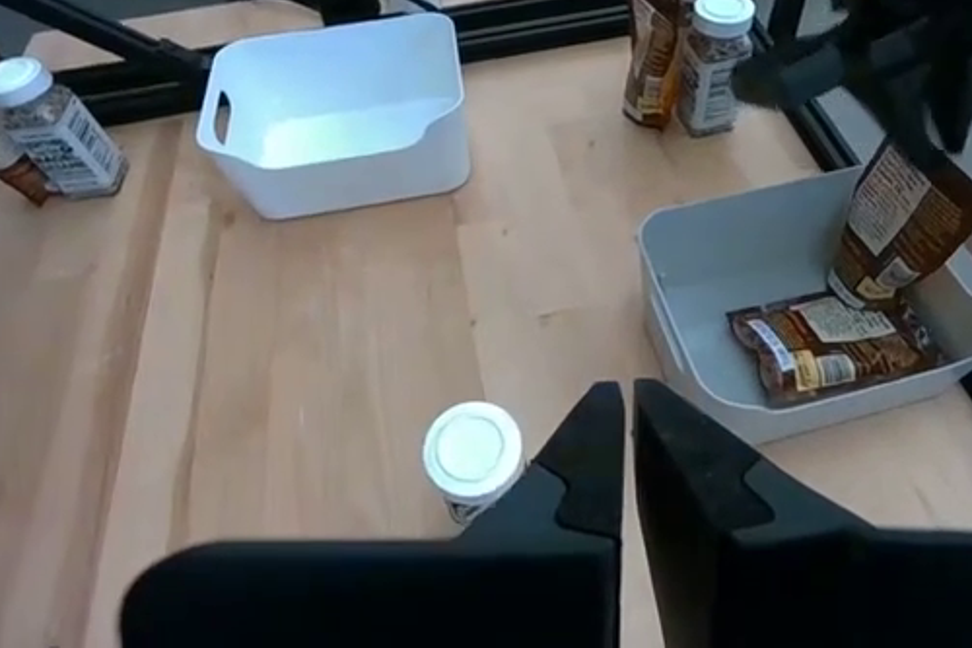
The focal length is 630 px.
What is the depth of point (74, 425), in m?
0.409
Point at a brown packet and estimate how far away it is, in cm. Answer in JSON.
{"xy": [918, 209], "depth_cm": 35.8}
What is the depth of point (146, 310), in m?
0.461
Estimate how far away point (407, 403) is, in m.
0.409
